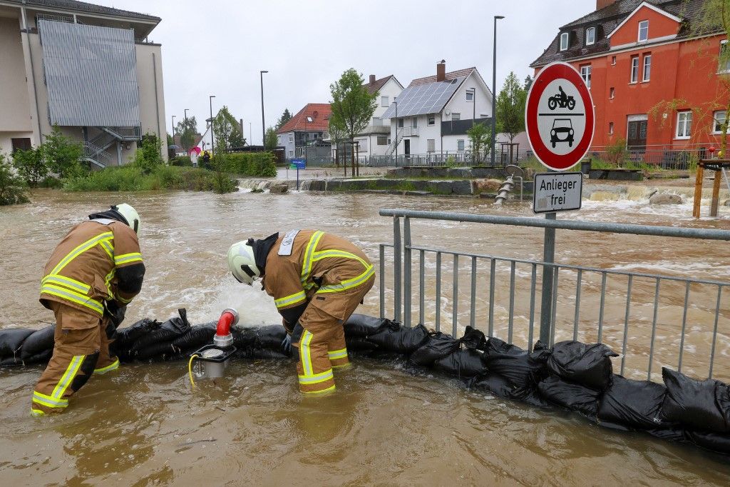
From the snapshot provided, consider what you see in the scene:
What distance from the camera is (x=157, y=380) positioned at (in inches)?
165

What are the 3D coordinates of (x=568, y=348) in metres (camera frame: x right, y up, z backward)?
(1.28, -0.66, -3.40)

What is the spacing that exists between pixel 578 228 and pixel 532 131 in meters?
0.65

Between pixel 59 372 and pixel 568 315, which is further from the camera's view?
pixel 568 315

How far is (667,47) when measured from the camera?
1108 inches

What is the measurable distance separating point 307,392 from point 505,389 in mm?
1353

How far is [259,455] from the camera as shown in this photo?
121 inches

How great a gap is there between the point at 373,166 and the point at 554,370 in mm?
40442

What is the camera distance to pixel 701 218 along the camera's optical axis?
13.7 metres

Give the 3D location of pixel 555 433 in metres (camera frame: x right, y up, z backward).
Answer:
(1.13, -1.12, -3.21)

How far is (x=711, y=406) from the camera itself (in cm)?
281

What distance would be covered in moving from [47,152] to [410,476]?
30947 mm

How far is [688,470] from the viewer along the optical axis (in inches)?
109

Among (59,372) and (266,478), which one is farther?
(59,372)

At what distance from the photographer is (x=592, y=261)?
29.2ft

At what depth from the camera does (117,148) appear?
35500 mm

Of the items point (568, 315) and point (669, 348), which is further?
point (568, 315)

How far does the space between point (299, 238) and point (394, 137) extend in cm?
5001

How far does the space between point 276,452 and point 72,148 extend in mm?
30604

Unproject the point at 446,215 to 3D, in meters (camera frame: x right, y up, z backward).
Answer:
(0.60, 0.21, -3.96)

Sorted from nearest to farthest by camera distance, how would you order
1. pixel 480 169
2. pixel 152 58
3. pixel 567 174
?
pixel 567 174 < pixel 480 169 < pixel 152 58

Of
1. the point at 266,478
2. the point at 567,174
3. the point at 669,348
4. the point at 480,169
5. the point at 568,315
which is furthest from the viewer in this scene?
the point at 480,169

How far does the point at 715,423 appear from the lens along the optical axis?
2793 millimetres
